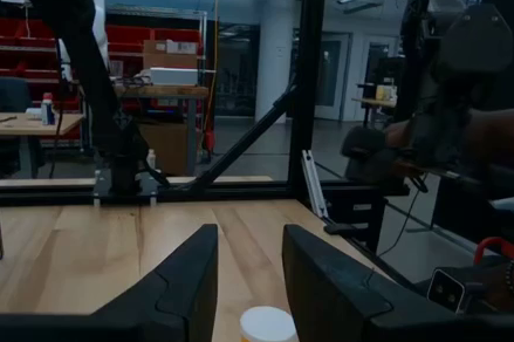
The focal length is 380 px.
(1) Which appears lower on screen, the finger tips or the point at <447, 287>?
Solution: the point at <447, 287>
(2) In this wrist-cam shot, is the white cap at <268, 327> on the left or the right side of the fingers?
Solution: right
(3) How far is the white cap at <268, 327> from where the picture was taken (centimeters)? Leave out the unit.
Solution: 29
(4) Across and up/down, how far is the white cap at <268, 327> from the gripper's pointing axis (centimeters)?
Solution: 2 right, 15 down
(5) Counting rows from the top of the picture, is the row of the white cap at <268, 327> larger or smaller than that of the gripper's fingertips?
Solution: larger
